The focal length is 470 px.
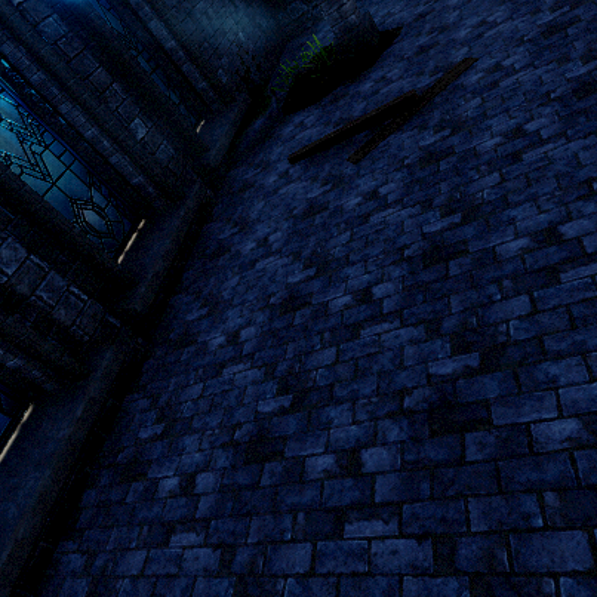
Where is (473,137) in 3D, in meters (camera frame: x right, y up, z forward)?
(1.77, 1.63, 4.73)

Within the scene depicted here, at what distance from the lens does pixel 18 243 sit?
15.5 feet

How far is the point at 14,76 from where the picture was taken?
5652 mm

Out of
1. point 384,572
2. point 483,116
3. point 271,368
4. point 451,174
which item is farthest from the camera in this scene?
point 483,116

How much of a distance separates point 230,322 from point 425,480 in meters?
2.88

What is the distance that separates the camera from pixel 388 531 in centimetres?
269

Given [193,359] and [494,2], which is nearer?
[193,359]

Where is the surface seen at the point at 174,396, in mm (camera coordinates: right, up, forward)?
(-1244, -980, 4801)

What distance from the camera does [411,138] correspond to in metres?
5.43

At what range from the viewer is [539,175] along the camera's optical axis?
3.82 meters

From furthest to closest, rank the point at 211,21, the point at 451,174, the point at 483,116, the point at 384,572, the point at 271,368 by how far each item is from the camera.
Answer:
1. the point at 211,21
2. the point at 483,116
3. the point at 451,174
4. the point at 271,368
5. the point at 384,572

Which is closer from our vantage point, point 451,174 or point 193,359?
point 451,174

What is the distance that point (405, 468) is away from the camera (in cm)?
287

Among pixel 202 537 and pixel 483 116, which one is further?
pixel 483 116

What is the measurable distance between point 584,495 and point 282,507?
1.82 meters

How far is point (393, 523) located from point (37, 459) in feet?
10.5

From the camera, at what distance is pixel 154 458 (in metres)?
4.33

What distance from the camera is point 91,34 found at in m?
6.46

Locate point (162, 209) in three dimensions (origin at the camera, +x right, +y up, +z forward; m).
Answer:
(-1.93, 1.26, 6.77)

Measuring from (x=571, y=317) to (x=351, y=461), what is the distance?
165cm

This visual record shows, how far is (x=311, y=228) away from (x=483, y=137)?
79.2 inches

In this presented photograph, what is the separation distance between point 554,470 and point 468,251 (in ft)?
6.04

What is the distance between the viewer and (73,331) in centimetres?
500
